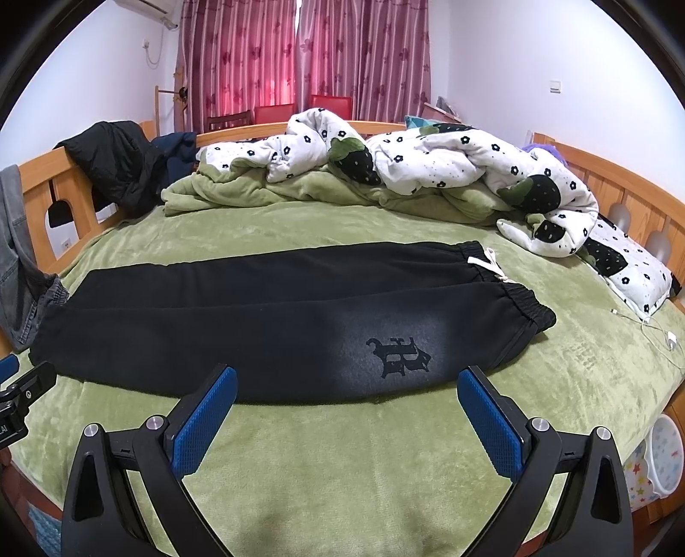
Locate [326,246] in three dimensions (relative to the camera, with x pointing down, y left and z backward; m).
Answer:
(-0.090, 0.041, -0.518)

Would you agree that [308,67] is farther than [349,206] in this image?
Yes

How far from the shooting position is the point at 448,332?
320mm

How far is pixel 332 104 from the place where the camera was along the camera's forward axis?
5.967ft

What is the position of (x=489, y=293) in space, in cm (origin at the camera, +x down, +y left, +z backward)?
(0.2, -22.4, -37.4)

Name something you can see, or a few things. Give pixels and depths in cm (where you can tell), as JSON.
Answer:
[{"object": "printed emblem", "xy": [400, 351], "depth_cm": 29.7}, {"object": "white charging cable", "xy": [656, 327]}]

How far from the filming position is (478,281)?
15.38 inches

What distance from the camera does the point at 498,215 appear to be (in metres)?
0.686

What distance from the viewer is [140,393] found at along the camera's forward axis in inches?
9.36

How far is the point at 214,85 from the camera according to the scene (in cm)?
160.9

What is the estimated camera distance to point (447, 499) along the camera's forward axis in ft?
0.577

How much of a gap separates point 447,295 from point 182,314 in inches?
15.34

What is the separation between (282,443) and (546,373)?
0.350m

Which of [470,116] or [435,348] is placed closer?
[435,348]

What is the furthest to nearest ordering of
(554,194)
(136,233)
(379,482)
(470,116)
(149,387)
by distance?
(470,116) → (136,233) → (554,194) → (149,387) → (379,482)

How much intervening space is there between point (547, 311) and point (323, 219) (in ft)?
1.849

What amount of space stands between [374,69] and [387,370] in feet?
8.482

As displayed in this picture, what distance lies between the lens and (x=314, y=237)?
58.9 centimetres
